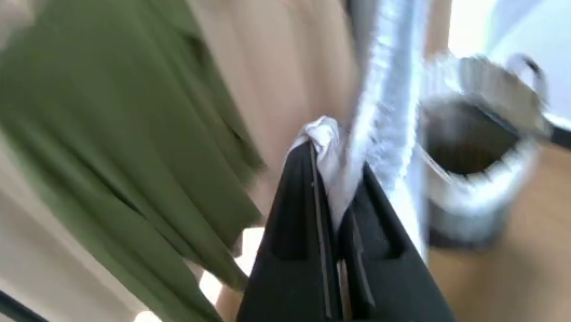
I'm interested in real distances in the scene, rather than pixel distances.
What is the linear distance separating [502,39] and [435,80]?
47.9cm

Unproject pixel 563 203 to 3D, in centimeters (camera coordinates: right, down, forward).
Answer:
(93.6, 14.3, 113.6)

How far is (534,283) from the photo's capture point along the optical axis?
984 millimetres

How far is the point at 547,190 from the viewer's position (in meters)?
1.181

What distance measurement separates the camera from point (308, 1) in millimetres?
821

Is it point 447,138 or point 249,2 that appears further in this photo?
point 447,138

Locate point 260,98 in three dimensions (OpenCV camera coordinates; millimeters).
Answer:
(-60, -154, 874)

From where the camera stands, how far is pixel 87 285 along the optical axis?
0.829 metres

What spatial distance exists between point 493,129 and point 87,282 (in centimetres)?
114.0

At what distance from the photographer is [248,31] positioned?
773 millimetres

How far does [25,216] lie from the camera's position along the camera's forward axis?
67.5 cm

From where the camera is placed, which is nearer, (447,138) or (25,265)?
(25,265)

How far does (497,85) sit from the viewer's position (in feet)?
3.057

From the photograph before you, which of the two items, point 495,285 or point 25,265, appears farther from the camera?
point 495,285

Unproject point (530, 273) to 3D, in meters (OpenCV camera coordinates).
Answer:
(0.729, 0.336, 1.005)

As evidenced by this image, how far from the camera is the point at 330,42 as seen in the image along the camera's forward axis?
920 mm

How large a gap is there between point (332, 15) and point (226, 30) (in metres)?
0.298

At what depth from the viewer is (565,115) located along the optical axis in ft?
3.999

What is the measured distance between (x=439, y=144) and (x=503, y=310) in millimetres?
522

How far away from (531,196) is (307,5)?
1002 millimetres

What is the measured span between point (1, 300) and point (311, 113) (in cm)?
76.5
